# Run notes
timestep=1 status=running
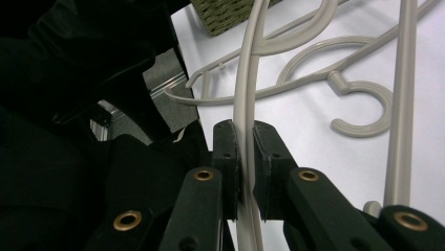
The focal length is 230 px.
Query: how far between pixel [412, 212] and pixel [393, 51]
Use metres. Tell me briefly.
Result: That's roughly 0.253 metres.
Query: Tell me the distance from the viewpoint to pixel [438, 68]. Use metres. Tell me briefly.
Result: I'd estimate 0.214 metres.
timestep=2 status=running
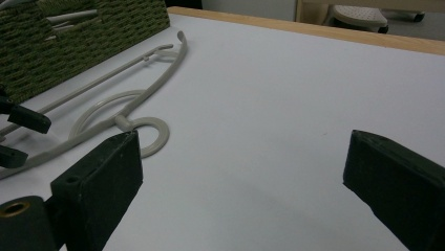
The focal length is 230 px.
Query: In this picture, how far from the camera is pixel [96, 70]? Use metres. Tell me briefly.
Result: It's 0.414 metres away.
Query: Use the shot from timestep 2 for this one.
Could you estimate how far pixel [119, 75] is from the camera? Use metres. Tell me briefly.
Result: Its depth is about 0.390 metres.
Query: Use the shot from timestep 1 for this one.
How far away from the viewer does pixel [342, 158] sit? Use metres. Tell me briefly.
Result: It's roughly 0.209 metres from the lens.
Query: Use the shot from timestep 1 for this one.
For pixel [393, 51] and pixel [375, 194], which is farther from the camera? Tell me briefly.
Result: Pixel [393, 51] is farther.
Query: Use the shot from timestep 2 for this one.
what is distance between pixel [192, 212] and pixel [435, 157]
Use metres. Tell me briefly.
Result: About 0.224 metres.
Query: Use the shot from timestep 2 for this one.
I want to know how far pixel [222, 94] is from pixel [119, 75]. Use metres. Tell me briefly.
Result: About 0.198 metres, straight-line.
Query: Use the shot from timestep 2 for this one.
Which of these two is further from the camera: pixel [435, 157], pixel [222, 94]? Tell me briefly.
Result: The farther one is pixel [222, 94].
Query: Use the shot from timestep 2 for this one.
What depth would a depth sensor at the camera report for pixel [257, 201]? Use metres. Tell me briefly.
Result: Somewhere near 0.198 metres.
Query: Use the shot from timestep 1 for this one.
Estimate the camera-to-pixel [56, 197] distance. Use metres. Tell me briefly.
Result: I'd estimate 0.249 metres.
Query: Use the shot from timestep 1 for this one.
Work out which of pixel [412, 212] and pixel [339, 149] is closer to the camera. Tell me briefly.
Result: That's pixel [412, 212].
